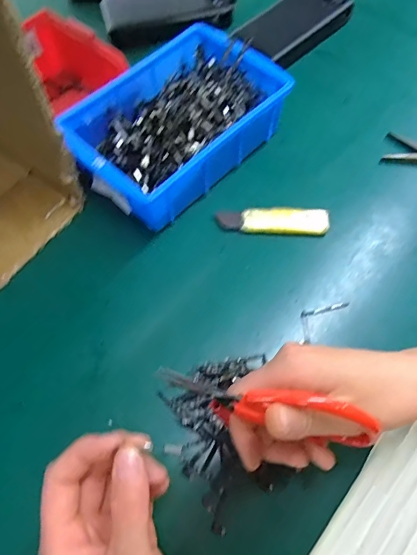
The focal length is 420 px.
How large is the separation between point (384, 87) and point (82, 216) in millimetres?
373

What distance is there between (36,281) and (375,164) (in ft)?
1.191

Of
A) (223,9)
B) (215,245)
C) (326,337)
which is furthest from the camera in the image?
(223,9)

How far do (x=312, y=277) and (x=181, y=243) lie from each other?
0.418ft

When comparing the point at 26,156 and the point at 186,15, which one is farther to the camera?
the point at 186,15

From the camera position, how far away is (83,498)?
0.775ft

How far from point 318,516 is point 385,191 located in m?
0.305

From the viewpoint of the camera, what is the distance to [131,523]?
0.693 feet

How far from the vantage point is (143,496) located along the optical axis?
22.0 centimetres

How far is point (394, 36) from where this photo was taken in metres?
0.534

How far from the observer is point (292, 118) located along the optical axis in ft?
1.533

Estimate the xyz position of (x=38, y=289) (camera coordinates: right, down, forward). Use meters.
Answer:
(-0.157, 0.011, 0.387)

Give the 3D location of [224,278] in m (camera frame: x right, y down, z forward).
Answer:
(0.015, 0.001, 0.386)

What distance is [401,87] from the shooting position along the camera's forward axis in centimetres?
48.4

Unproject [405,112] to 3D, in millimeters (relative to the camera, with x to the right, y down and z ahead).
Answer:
(220, -184, 467)

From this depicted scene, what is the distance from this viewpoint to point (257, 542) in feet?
0.957

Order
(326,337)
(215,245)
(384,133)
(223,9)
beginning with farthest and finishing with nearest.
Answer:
1. (223,9)
2. (384,133)
3. (215,245)
4. (326,337)

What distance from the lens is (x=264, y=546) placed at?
29.0cm

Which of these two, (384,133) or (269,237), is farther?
(384,133)

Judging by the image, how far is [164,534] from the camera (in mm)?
294

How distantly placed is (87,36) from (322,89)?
0.879ft

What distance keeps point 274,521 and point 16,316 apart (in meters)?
0.270

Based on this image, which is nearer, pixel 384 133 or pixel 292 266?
pixel 292 266
